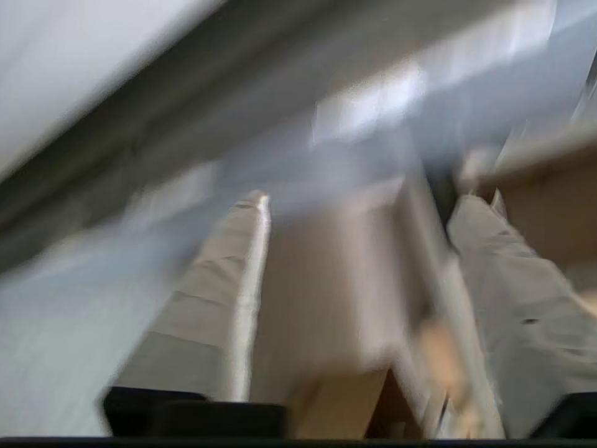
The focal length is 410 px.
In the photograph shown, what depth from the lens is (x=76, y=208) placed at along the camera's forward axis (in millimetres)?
397

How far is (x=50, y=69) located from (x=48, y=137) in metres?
0.084

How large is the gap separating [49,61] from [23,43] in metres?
0.020

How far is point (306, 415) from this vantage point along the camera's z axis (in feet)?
4.731

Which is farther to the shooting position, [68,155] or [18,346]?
[18,346]

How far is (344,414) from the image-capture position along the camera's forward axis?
1.343 metres

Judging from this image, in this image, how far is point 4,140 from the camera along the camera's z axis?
333 millimetres

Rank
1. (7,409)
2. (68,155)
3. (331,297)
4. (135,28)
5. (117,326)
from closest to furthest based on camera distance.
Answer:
(135,28) < (68,155) < (7,409) < (117,326) < (331,297)

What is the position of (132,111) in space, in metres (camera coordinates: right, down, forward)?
(-0.126, -0.086, 0.319)

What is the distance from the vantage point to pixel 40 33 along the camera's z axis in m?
0.246

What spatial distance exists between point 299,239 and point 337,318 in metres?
0.425

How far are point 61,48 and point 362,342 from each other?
76.85 inches

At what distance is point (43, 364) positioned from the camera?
3.219ft

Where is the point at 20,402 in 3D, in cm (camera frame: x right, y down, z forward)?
(-60.8, 39.3, 92.7)

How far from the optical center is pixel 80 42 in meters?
0.259

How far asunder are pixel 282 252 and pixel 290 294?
0.185m

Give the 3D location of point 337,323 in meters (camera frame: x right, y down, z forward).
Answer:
(0.185, 0.473, 1.938)

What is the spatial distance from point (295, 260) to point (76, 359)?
98.9 cm

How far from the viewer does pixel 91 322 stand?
109.3cm

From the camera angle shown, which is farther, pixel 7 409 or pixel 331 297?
pixel 331 297

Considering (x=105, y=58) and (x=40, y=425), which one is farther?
(x=40, y=425)

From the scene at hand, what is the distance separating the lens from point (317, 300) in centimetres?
187.4

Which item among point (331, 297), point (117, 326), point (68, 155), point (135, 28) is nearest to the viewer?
point (135, 28)
